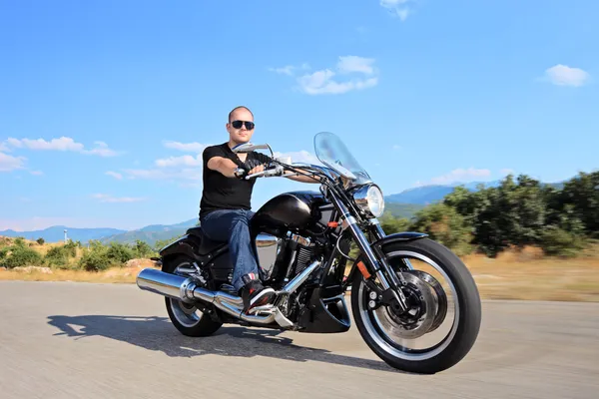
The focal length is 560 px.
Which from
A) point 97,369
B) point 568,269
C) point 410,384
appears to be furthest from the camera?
point 568,269

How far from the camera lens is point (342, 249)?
412 centimetres

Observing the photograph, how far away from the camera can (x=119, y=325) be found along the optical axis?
6078 millimetres

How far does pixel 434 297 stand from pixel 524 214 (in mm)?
10605

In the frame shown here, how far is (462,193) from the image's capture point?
1476 centimetres

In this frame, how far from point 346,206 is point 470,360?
1365 mm

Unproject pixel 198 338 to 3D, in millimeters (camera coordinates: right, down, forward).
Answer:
(-964, 1325, 5320)

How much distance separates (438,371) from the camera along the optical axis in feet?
11.7

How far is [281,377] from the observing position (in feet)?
11.9

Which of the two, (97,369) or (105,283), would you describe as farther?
(105,283)

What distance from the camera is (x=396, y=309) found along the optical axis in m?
3.72

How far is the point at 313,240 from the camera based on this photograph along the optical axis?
171 inches

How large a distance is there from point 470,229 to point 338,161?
9.71 m

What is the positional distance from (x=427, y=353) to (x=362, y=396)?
71 centimetres

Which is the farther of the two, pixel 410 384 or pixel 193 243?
pixel 193 243

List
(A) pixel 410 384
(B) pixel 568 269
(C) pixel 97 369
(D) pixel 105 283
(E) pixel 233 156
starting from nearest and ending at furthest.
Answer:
1. (A) pixel 410 384
2. (C) pixel 97 369
3. (E) pixel 233 156
4. (B) pixel 568 269
5. (D) pixel 105 283

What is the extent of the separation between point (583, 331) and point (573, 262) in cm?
583

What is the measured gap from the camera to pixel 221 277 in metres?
5.01

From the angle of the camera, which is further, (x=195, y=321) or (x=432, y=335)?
(x=195, y=321)

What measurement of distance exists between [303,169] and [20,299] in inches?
257

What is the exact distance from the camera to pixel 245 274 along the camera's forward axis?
448cm

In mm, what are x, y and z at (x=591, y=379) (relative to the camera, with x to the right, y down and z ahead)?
(1703, 1051, 3262)

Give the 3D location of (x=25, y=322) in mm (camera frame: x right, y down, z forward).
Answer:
(-3159, 1421, 6445)
